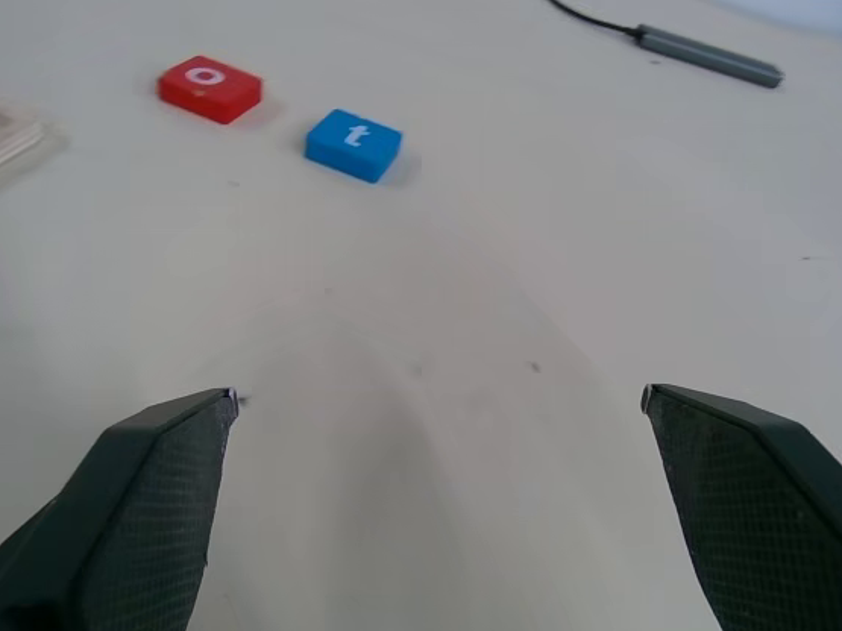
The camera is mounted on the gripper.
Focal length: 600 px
what is distance of the blue block to the camera
(in mm) Roughly is fine. Answer in a sentence.
=> I'd estimate 246 mm.
I'm curious how wide the blue block is. (in mm) Roughly is fine. Answer in a sentence.
=> I'd say 36 mm.
